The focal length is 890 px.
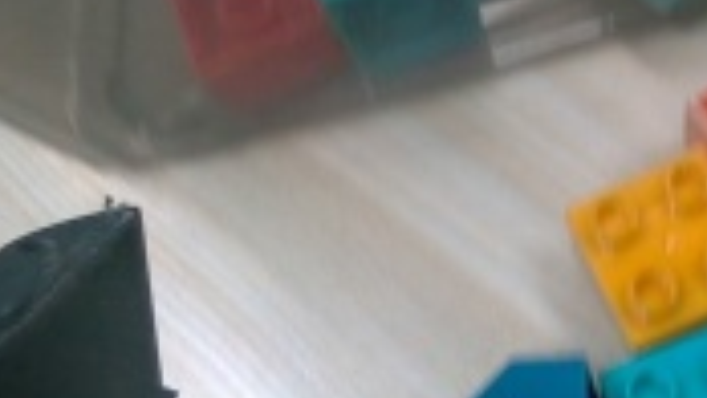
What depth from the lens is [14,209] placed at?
0.24m

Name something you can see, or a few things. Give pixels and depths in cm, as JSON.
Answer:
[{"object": "yellow brick", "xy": [668, 241], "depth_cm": 16.4}]

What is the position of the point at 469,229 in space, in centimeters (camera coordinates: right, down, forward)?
(2.7, 0.7, 20.0)

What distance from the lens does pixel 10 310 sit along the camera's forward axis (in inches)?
2.81

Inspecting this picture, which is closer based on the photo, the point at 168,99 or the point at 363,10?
the point at 363,10

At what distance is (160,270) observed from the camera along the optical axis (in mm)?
222

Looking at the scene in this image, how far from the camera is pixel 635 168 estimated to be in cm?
19.2

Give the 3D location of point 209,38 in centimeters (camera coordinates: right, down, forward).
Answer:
(-2.7, -3.1, 17.7)

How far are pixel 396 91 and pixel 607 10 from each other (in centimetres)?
5.4

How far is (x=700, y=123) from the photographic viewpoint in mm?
166

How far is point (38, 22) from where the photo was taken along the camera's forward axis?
16.3cm

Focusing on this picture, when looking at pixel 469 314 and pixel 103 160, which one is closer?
pixel 469 314

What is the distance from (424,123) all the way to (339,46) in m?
0.04

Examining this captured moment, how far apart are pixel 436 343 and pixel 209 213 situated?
0.07 meters

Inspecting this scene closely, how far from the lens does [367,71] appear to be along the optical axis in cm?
20.0

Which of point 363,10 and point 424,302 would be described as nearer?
point 363,10

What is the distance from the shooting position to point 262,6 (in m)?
0.17

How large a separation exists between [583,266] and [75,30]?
0.11 metres
